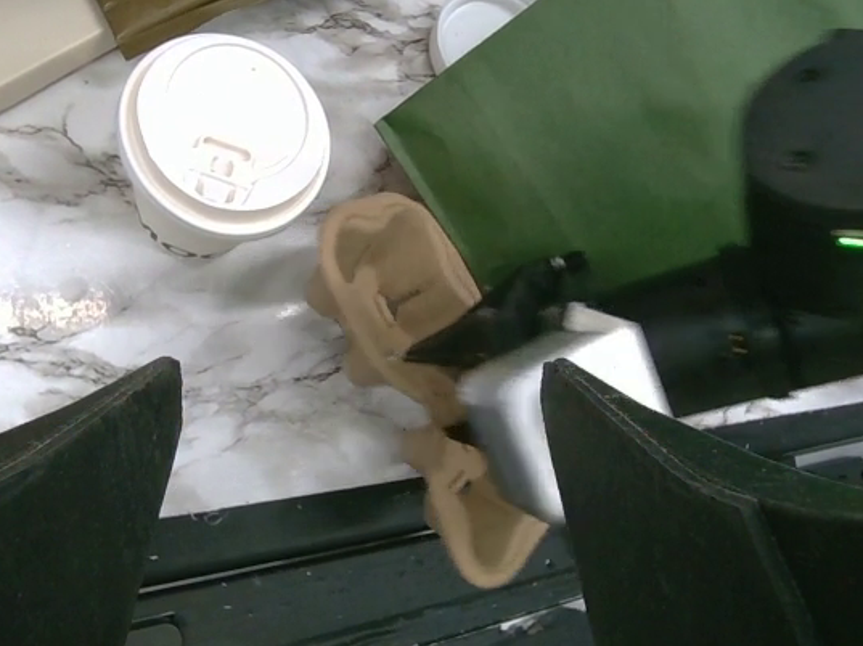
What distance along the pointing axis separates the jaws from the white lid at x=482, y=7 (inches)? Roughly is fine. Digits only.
15

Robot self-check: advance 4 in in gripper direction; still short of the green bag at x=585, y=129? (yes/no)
yes

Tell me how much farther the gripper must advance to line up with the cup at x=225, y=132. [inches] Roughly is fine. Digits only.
5

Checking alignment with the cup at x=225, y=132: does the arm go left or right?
left

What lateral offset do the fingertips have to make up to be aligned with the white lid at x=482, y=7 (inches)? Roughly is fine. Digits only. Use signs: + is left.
-3

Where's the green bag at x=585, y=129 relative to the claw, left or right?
right

